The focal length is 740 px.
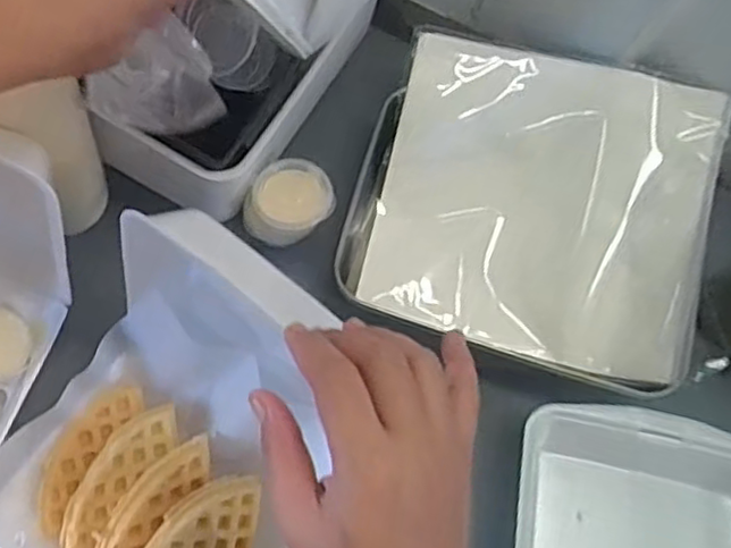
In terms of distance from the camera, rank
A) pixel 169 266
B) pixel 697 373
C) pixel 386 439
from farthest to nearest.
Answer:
pixel 697 373
pixel 169 266
pixel 386 439

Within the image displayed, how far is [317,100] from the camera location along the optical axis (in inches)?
24.57

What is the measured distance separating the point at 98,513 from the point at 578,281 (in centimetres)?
38.1

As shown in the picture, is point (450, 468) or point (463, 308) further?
point (463, 308)

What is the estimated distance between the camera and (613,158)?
1.946 ft

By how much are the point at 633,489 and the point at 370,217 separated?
0.276 metres

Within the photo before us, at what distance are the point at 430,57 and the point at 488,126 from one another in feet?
0.235

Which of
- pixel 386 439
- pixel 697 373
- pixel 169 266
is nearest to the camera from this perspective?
pixel 386 439

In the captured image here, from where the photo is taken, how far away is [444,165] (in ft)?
1.961

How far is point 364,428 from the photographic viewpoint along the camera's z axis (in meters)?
0.307

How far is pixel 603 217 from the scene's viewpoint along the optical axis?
587 millimetres

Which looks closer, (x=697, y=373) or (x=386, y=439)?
(x=386, y=439)

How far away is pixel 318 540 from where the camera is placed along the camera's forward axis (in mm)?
311

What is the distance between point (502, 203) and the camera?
0.591 meters

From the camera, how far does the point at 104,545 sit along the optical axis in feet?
1.465

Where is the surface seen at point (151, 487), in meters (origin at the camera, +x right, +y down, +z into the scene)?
(-0.139, 0.138, 0.459)

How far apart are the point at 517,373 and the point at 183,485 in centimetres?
24.2

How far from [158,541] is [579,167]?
0.403m

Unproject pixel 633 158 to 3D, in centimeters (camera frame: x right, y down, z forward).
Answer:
(19.6, -8.7, 59.6)

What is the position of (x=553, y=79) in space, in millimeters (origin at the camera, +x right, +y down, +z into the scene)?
(140, -150, 602)

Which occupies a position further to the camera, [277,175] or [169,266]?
[277,175]

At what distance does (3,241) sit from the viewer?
528 millimetres

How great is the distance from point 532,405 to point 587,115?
0.224 meters
